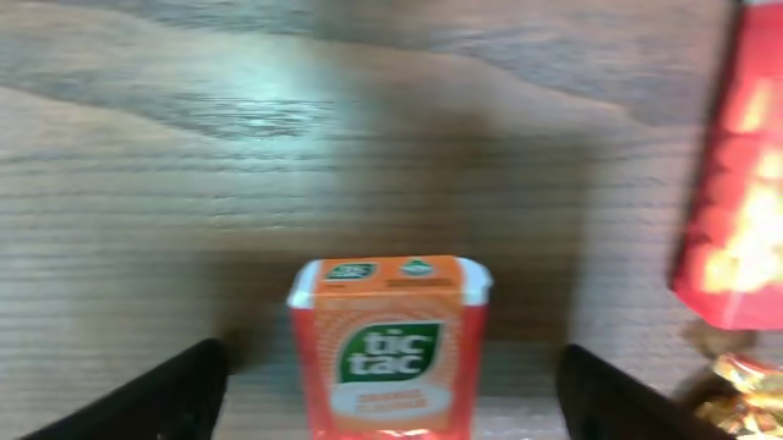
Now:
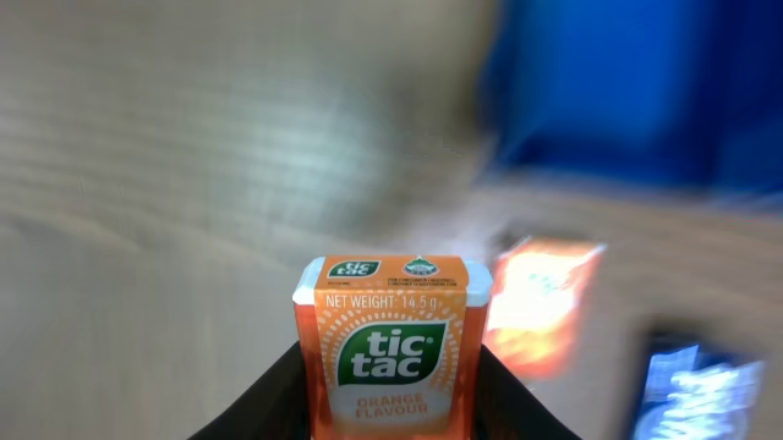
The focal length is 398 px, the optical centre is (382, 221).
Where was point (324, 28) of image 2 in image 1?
out of view
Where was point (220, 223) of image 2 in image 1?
[26, 101]
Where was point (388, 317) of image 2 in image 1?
moved
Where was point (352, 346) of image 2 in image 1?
moved
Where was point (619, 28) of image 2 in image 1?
out of view
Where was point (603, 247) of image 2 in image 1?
out of view
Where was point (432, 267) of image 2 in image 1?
moved
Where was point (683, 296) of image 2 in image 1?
out of view
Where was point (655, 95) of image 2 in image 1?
out of view
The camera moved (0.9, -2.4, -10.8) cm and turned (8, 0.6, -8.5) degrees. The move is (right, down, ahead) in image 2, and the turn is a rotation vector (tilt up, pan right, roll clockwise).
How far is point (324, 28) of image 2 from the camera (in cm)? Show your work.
Same point in image 1: out of view, so can't triangulate
Estimated depth ≈ 17.1 cm
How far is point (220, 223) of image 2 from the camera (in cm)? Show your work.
Same point in image 1: (26, 101)
Lens distortion: small
With the camera's turn undone = (26, 101) rotated by (-8, -0.6, 8.5) degrees = (50, 109)
Shift in x = 50 - 220 = -170 px
Pixels from centre = 50 - 382 = -332 px
Depth = (focal length · move right - pixels from centre · move ahead) / shift = (398 · 0.9 - (-332) · (-10.8)) / (-170) = (358.2 - 3585.6) / (-170) = -3227.4 / (-170) = 19.0 cm
